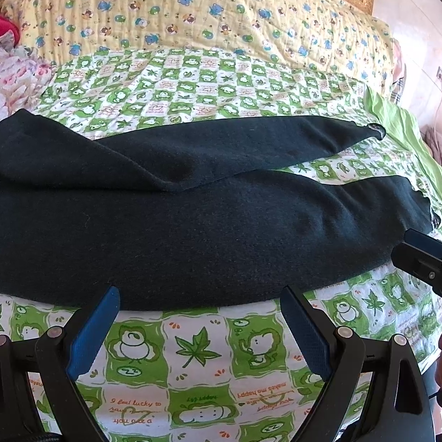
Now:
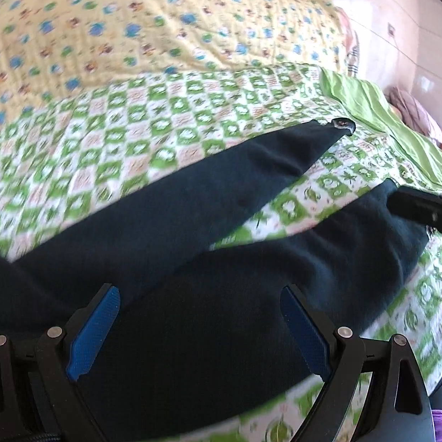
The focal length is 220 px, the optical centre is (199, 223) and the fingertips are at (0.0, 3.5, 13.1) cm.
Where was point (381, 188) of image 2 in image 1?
[399, 178]
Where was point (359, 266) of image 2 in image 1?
[375, 219]
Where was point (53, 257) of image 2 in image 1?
[131, 142]
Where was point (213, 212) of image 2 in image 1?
[268, 151]
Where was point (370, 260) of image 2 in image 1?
[384, 219]
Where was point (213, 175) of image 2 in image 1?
[270, 128]
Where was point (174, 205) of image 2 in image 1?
[239, 137]
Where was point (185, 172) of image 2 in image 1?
[249, 120]
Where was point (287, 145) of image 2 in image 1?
[329, 128]
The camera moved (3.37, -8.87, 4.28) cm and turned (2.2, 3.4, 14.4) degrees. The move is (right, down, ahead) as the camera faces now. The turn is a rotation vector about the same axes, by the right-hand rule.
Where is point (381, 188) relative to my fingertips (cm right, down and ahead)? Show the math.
Match in image 1: (399, 178)
Lens distortion: too large to triangulate
Estimated depth ~ 20.8 cm
Right of the camera ~ 23.5 cm
Down from the camera ~ -4.5 cm
Offset = (right, down, depth) - fingertips = (23.5, -4.5, 20.8) - (0.0, 3.5, 13.1) = (23.5, -8.0, 7.7) cm
Would closing now pinch that exact spot? no
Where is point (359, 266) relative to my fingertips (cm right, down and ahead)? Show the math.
Match in image 1: (375, 219)
Lens distortion: too large to triangulate
Estimated depth ~ 16.4 cm
Right of the camera ~ 15.1 cm
Down from the camera ~ 4.0 cm
Offset = (right, down, depth) - fingertips = (15.1, 4.0, 16.4) - (0.0, 3.5, 13.1) = (15.1, 0.5, 3.3) cm
Would closing now pinch that exact spot? no
